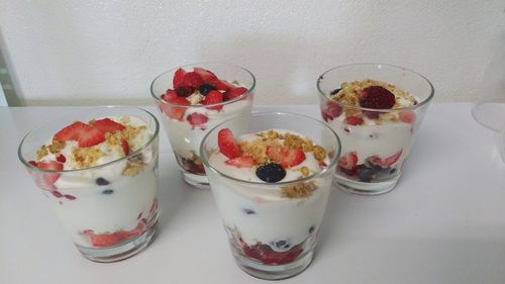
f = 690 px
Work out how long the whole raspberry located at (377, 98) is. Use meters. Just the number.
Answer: 0.024
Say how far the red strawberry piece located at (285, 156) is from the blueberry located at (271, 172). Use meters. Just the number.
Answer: 0.021
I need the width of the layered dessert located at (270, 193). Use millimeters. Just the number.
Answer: 80
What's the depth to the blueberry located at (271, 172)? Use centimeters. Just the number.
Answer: 40.5
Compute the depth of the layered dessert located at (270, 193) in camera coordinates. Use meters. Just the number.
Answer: 0.389
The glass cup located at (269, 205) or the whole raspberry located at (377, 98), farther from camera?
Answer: whole raspberry
